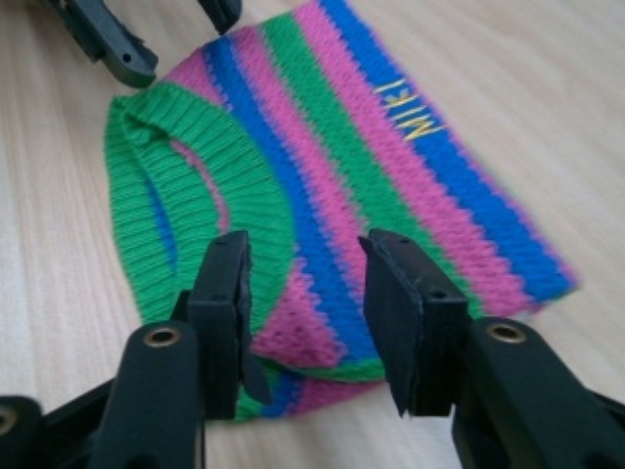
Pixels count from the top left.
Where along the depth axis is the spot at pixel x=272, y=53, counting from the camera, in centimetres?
20.0 cm
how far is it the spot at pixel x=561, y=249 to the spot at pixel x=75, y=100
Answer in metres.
0.230 m
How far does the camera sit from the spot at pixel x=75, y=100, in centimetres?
20.0 cm
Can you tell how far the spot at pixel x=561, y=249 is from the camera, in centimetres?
17.8 cm
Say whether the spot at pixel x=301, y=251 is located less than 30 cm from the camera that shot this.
yes
